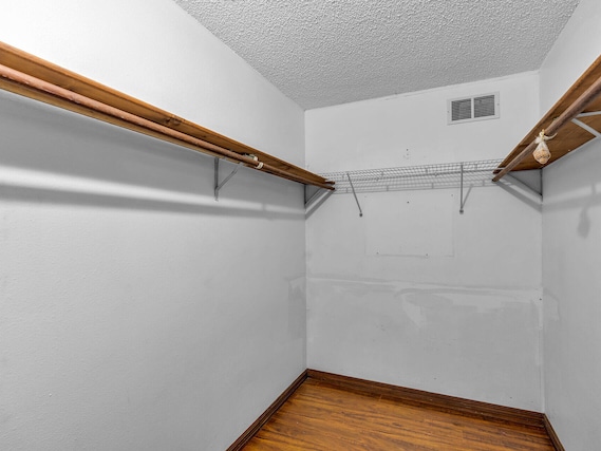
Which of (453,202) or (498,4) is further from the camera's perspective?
(453,202)

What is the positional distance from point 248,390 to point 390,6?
89.2 inches

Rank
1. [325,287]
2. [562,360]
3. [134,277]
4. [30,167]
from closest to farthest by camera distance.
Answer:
[30,167] < [134,277] < [562,360] < [325,287]

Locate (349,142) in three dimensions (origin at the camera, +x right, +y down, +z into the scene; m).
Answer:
(0.42, -0.71, 2.46)

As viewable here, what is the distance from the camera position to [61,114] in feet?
3.24

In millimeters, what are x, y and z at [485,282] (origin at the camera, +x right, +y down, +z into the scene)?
(1319, 406, 2026)

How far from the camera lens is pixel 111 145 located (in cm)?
113

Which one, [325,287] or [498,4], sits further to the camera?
[325,287]

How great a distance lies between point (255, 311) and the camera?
194 cm

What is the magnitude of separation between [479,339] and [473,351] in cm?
9

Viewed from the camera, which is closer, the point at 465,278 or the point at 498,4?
the point at 498,4

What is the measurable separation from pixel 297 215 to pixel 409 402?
1.68m

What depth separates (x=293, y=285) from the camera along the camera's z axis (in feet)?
7.91

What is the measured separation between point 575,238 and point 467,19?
1.24 meters

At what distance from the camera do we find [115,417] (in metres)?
1.14

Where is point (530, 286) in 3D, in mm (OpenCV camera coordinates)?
(1564, 415, 1916)

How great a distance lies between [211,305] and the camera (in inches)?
62.6

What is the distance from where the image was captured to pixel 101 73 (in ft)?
3.66

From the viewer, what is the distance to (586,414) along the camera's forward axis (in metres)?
1.30

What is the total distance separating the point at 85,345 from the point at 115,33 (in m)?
1.16

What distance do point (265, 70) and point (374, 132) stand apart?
0.97m

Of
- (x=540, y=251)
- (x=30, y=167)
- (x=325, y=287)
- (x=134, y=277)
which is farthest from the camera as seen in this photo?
(x=325, y=287)

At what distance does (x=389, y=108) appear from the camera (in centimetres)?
230
